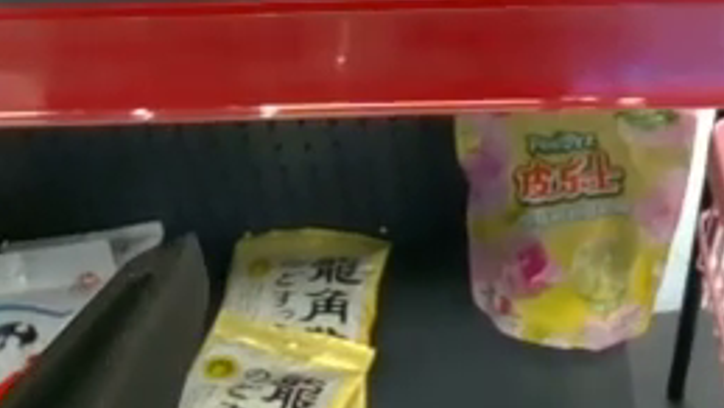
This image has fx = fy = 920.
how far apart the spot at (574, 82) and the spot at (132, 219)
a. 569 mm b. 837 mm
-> a.
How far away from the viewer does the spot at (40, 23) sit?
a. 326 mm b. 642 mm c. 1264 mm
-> a.
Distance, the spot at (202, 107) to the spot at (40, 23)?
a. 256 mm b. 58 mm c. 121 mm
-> b.
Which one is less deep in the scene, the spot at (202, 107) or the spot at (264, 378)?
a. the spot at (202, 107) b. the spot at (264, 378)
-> a.
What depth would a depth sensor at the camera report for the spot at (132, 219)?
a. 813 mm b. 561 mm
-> a.
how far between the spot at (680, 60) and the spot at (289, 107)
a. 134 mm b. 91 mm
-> a.
